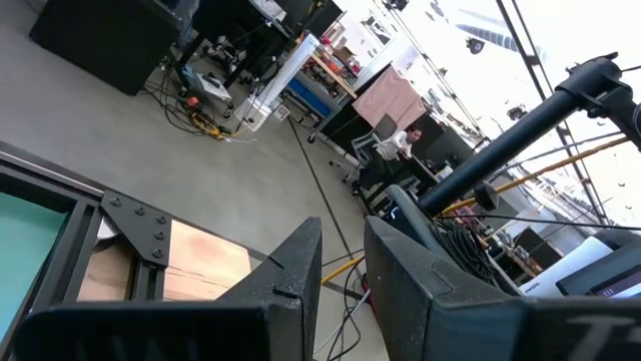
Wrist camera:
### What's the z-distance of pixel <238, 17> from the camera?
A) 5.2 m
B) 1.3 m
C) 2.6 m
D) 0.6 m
C

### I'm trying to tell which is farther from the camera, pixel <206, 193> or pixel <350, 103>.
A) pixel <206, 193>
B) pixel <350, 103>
B

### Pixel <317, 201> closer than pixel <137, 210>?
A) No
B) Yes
A

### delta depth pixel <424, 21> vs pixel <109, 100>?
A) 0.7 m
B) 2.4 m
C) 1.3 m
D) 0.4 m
B

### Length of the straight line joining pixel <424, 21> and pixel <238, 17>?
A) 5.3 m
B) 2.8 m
B

